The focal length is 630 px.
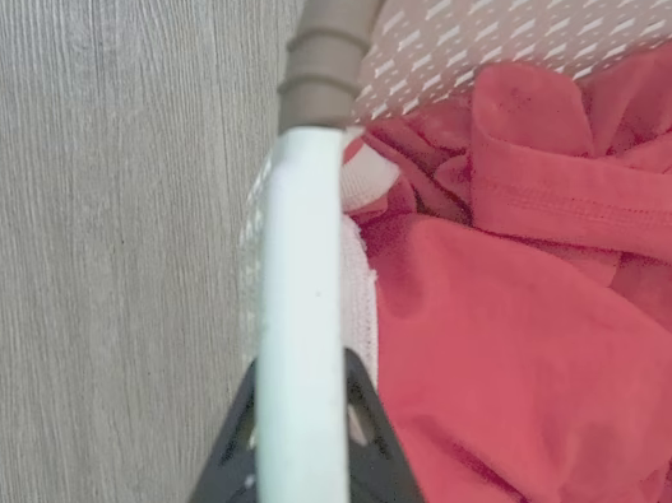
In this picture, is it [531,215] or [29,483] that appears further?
[29,483]

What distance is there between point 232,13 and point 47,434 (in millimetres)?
336

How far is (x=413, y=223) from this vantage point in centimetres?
18.6

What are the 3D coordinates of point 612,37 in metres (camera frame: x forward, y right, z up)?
(0.187, 0.081, 0.063)

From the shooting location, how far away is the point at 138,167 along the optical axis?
1.467 ft

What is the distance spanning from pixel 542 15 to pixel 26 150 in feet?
1.206

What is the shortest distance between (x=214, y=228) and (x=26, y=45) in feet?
0.585

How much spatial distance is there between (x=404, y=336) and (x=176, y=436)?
329 millimetres

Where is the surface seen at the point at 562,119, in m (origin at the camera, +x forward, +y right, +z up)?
(0.192, 0.069, 0.040)

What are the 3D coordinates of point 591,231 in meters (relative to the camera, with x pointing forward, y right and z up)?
(0.191, 0.078, 0.006)

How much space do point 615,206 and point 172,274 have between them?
334 millimetres

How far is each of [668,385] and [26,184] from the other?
402 millimetres

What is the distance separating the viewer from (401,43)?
0.533 feet

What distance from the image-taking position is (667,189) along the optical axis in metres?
0.190

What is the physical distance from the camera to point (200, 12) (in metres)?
0.468

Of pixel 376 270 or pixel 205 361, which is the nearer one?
pixel 376 270

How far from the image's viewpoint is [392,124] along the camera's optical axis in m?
0.193

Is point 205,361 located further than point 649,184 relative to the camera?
Yes

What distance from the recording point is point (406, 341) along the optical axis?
0.173m

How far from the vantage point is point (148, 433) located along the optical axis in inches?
17.44

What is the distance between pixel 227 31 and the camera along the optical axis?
473mm
